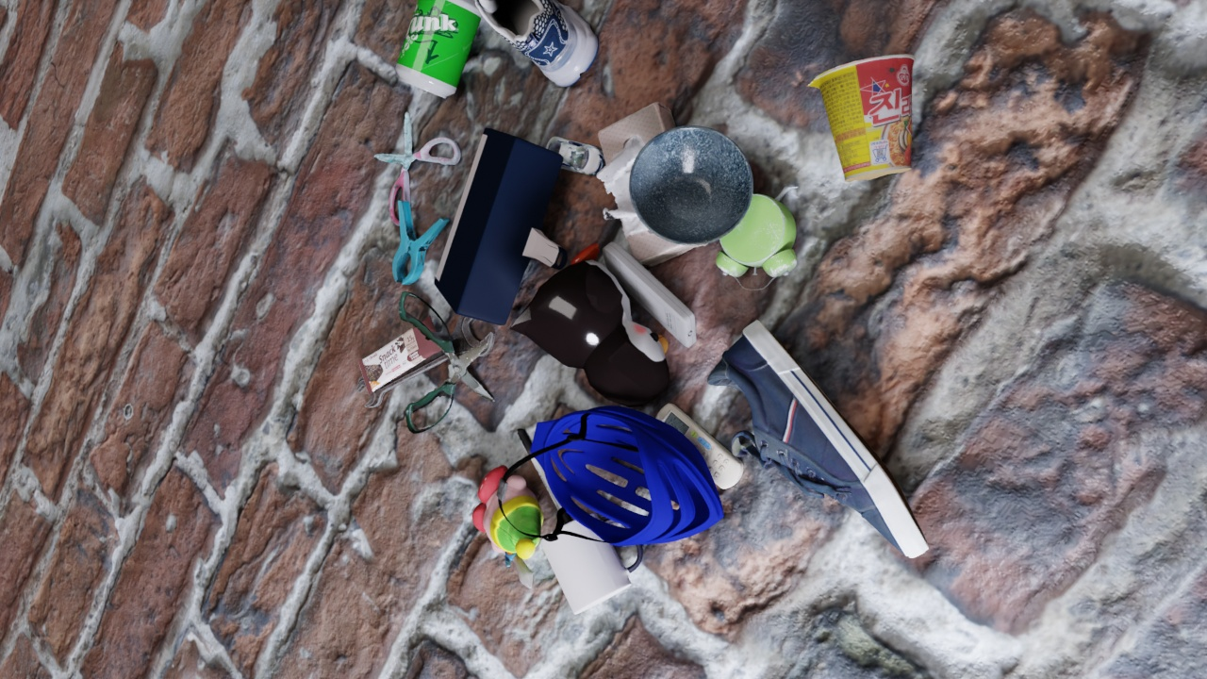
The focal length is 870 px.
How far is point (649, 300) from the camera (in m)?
1.03
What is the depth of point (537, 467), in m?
1.13
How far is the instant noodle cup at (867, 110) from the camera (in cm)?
89.8
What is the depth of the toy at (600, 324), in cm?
103.1
